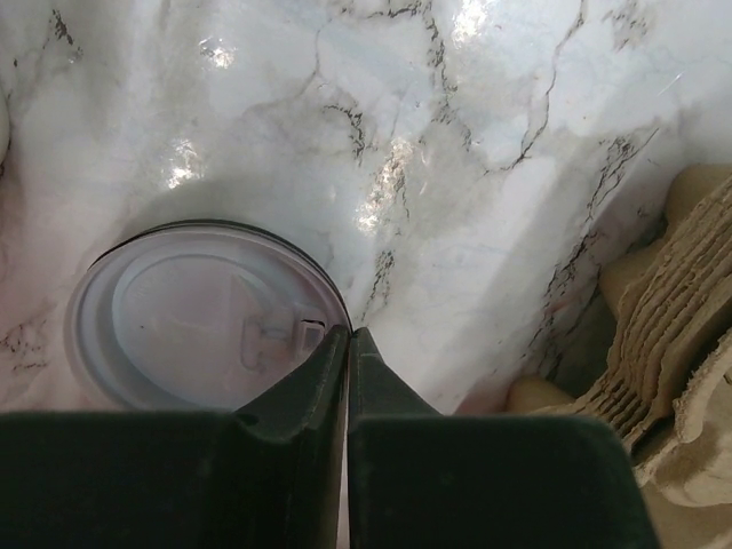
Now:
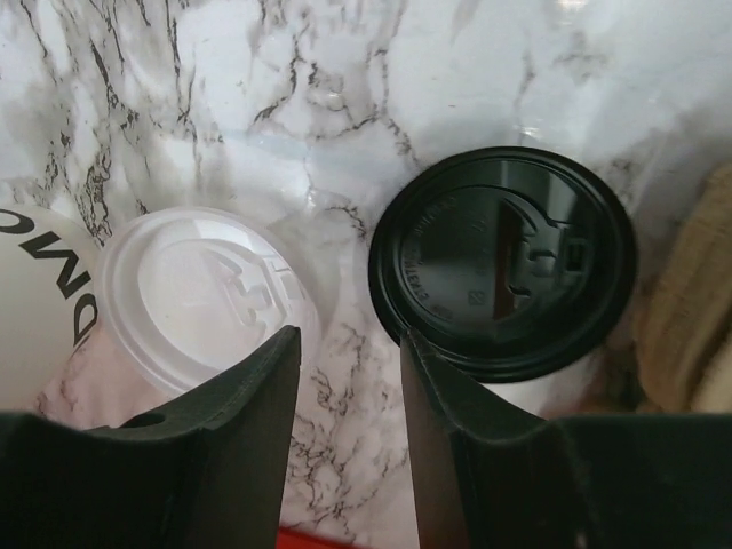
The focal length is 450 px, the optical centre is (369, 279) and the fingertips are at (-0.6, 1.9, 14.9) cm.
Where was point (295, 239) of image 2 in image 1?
[275, 135]
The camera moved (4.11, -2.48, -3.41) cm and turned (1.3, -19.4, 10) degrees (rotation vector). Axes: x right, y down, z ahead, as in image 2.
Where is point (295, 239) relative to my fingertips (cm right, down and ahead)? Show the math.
In image 1: (275, 135)
Lens distortion: small
Without the rotation = (275, 135) rotated by (-1.3, 19.4, -10) degrees = (406, 154)
Shift in x = 406 − 295 = 111 px
Pixels from centre = 406 − 369 = 37 px
Depth = (focal length × move right − pixels from centre × move ahead) / shift = (450 × 4.11 − 37 × (-3.41)) / 111 = (1849.5 − (-126.17)) / 111 = 1975.67 / 111 = 17.8 cm
Right of the camera = (x − centre x) × depth / focal length = (295 − 369) × 17.8 / 450 = -2.9 cm
Down from the camera = (y − centre y) × depth / focal length = (239 − 279) × 17.8 / 450 = -1.6 cm
From the fingertips = (right, down, depth) − fingertips = (-2.9, -1.6, 17.8) − (-0.6, 1.9, 14.9) = (-2.3, -3.5, 2.9) cm
If I closed now, would that point be between the fingertips? no
